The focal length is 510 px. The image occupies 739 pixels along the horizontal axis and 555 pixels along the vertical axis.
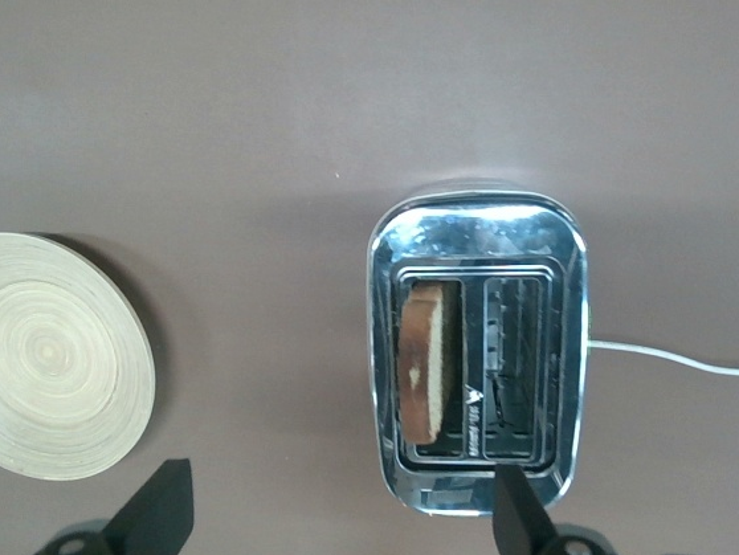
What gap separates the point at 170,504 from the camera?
134mm

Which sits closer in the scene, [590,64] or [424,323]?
[424,323]

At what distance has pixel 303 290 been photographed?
0.566 metres

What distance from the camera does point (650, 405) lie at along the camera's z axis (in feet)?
1.758

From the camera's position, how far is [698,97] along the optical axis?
469mm

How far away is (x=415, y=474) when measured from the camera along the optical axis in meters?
0.395

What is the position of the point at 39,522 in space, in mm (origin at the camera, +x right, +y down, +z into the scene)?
(-449, 333, 693)

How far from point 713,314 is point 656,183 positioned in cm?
14.8

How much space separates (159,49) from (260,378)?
36.8 cm

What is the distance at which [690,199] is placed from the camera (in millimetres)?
488

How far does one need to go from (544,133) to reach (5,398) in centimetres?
70.2

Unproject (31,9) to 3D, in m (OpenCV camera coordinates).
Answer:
(-0.353, -0.279, 0.545)

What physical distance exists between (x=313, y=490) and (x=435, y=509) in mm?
263

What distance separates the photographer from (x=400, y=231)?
1.163 feet

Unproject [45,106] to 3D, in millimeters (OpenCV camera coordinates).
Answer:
(-352, -186, 565)

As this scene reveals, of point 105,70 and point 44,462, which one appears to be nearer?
point 105,70

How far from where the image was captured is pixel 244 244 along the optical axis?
0.565m

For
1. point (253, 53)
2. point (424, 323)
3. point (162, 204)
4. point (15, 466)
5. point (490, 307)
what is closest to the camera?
point (424, 323)

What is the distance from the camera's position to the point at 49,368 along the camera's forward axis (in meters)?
0.627

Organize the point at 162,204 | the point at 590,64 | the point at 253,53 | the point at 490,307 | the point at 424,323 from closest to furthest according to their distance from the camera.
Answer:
1. the point at 424,323
2. the point at 490,307
3. the point at 590,64
4. the point at 253,53
5. the point at 162,204

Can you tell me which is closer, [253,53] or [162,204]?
[253,53]

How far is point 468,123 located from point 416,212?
197 mm

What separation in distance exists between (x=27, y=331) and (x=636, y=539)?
29.84 inches
